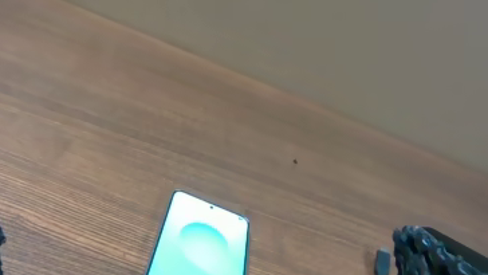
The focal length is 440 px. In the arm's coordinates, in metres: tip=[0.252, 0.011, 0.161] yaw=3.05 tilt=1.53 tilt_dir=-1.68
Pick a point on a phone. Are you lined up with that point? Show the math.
Phone: at (196, 268)
Spot straight below the gripper: below the image
Error right in the image ≈ 0.061 m
Error up in the image ≈ 0.141 m
Image right, in the arm's axes = (cos(yaw), sin(yaw)) = (cos(3.05), sin(3.05)) = (-0.996, 0.091)
Image up, in the arm's axes = (-sin(yaw), cos(yaw)) = (-0.091, -0.996)
Move = error right × image right + error up × image up = 0.061 × (-0.996, 0.091) + 0.141 × (-0.091, -0.996) = (-0.074, -0.135) m
Goal = tip + move = (0.252, 0.011) + (-0.074, -0.135) = (0.178, -0.124) m
Length of the move = √((-0.074)² + (-0.135)²) = 0.154 m
Lined up (within 0.02 m)? 0.154 ≥ 0.02, so no
